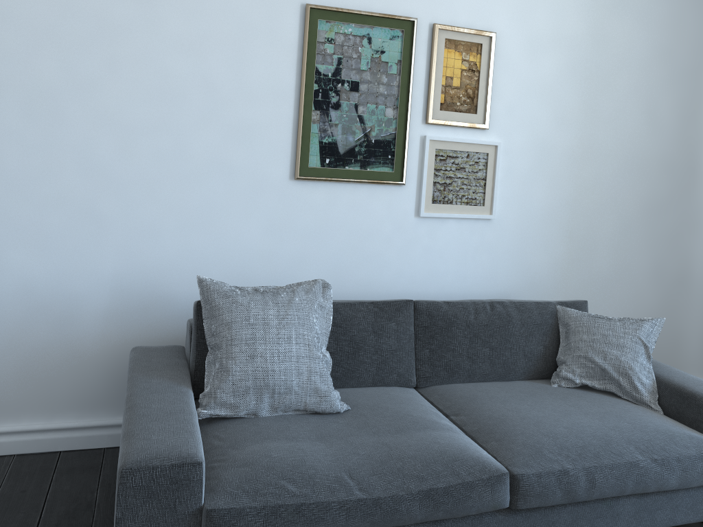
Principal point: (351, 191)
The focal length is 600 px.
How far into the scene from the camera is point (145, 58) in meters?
2.60

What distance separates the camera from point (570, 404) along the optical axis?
246 cm

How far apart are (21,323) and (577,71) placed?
9.75 ft

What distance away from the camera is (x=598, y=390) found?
2689 mm

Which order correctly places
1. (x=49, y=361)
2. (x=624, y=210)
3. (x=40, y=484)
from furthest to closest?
(x=624, y=210)
(x=49, y=361)
(x=40, y=484)

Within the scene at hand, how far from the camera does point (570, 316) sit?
2826mm

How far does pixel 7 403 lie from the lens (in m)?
2.51

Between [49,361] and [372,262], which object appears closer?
[49,361]

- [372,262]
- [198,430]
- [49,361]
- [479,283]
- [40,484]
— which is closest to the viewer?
[198,430]

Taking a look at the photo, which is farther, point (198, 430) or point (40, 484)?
point (40, 484)

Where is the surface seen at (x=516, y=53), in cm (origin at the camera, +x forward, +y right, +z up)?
(317, 86, 72)

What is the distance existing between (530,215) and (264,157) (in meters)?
1.47

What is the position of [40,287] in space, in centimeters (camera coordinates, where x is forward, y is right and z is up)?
(252, -130, -40)

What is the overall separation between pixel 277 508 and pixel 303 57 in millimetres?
1870

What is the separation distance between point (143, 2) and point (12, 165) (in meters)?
0.87

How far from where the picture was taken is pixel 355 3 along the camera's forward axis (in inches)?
113

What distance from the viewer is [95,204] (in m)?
2.57

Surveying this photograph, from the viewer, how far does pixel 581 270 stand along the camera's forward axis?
3384 mm

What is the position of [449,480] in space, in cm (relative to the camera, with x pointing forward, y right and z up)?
(187, 30, -89)

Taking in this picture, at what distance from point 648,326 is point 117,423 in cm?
237

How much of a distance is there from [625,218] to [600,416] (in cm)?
146

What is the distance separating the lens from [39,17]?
246cm

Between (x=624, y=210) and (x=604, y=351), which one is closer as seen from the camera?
(x=604, y=351)
